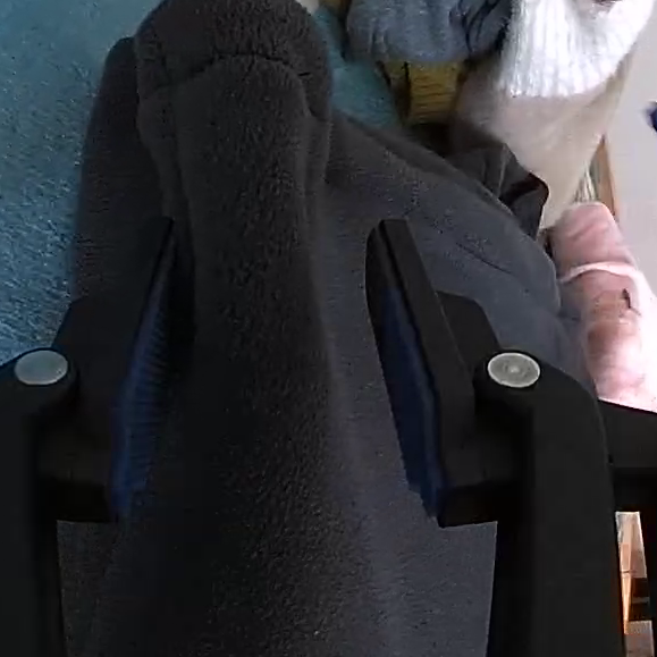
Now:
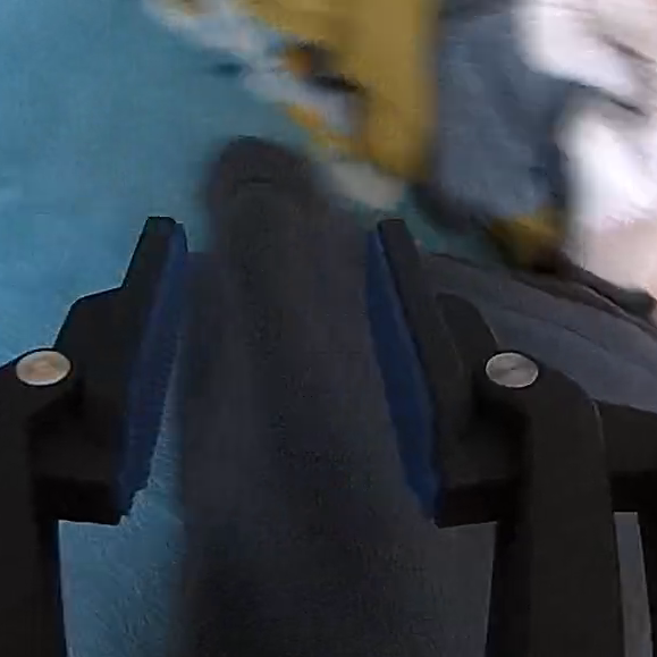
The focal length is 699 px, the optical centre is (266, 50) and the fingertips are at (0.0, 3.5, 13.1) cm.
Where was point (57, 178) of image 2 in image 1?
out of view
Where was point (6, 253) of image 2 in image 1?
out of view
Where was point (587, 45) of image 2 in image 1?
out of view
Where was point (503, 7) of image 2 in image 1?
out of view
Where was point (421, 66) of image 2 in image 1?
out of view
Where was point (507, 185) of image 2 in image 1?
[426, 26]
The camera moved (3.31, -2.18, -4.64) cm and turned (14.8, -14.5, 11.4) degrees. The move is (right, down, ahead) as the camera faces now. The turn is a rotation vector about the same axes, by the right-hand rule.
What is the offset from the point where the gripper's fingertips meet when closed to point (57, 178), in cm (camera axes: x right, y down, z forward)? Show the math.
Same point in image 1: out of view, so can't triangulate
Estimated depth ~ 21.4 cm
Right of the camera ~ -6.7 cm
Down from the camera ~ 4.1 cm
From the fingertips = (right, down, depth) - fingertips = (-6.7, 4.1, 21.4) - (0.0, 3.5, 13.1) = (-6.7, 0.6, 8.3) cm
If I closed now, would that point be between the fingertips? no
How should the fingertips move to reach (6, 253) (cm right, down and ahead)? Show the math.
Same point in image 1: out of view, so can't triangulate
Estimated depth ~ 18.7 cm
Right of the camera ~ -7.6 cm
Down from the camera ~ 5.9 cm
From the fingertips = (right, down, depth) - fingertips = (-7.6, 5.9, 18.7) - (0.0, 3.5, 13.1) = (-7.6, 2.4, 5.6) cm
If I closed now, would that point be between the fingertips? no
